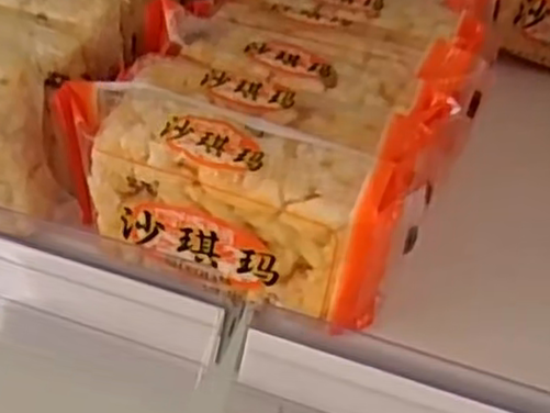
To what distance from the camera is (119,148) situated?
0.945ft

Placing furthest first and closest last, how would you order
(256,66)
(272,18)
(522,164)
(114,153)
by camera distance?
(522,164)
(272,18)
(256,66)
(114,153)

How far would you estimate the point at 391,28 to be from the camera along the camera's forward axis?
14.90 inches

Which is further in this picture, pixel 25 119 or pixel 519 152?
pixel 519 152

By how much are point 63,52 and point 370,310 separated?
15.8 centimetres

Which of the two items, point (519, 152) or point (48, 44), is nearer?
point (48, 44)

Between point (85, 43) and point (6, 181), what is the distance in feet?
0.218

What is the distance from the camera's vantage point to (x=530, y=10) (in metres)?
0.484

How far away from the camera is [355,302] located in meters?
0.302

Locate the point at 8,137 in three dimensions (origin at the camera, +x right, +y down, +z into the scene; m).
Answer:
(-0.101, -0.026, 0.295)

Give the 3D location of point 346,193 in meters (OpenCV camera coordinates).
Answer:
(0.024, -0.004, 0.272)

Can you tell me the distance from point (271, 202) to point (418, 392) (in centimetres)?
11.8

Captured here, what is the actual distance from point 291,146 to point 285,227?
0.097 ft

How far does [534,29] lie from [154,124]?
0.956 ft

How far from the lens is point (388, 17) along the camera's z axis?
0.383 m

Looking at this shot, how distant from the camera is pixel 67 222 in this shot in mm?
339

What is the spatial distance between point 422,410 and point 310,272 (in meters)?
0.087

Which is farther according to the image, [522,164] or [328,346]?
[522,164]

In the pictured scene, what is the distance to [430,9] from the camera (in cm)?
38.8

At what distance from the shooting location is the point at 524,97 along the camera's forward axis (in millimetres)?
501

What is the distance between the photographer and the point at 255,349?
0.321m

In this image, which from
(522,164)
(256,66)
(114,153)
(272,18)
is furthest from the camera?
(522,164)

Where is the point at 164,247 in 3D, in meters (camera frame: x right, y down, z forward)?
(-0.044, 0.017, 0.313)
